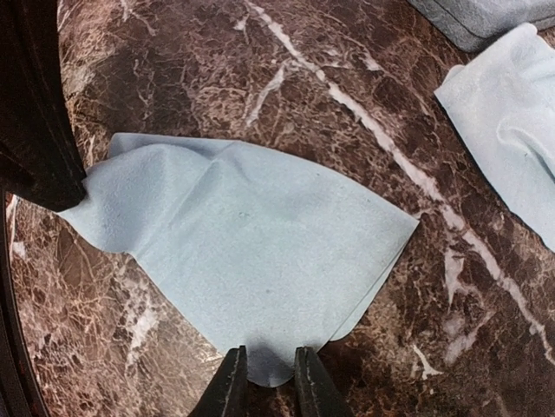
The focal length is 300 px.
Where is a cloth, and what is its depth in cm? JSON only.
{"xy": [270, 249], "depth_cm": 10.5}
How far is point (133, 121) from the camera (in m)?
0.13
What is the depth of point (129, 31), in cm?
15.0
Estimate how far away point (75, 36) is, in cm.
16.1
